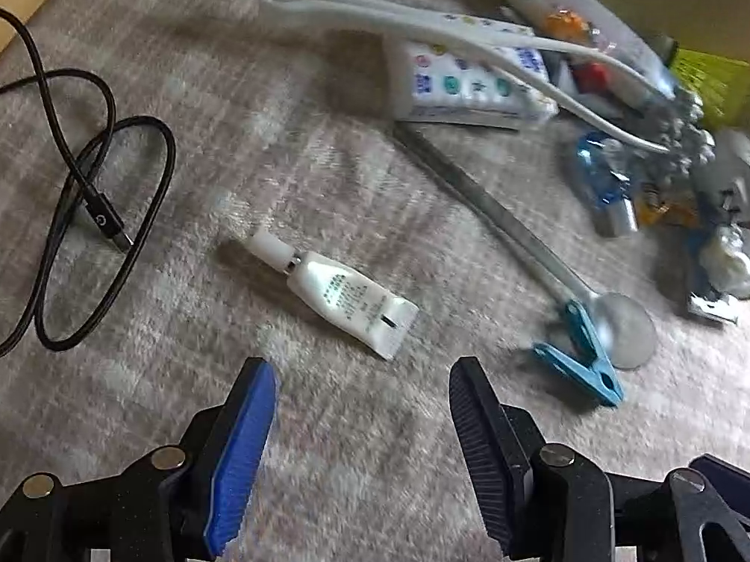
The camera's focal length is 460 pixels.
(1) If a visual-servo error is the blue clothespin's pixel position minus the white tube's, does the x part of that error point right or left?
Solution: right
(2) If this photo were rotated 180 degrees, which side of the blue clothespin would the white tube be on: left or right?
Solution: right
